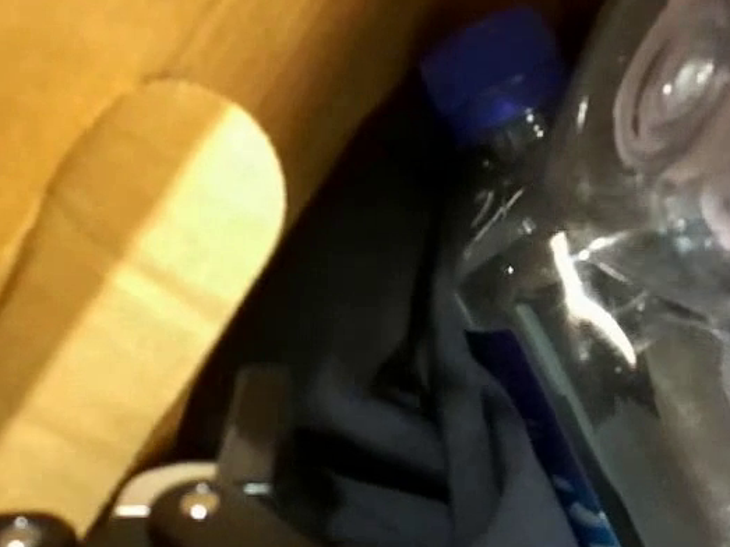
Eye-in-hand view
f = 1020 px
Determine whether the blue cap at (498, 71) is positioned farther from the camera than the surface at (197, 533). Yes.
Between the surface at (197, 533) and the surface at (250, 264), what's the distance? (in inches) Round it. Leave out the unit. 2
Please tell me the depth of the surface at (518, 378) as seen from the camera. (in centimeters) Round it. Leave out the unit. 20
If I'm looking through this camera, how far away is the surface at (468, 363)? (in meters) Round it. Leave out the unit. 0.21
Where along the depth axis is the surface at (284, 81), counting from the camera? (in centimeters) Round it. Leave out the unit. 18
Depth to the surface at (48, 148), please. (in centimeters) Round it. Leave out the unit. 14
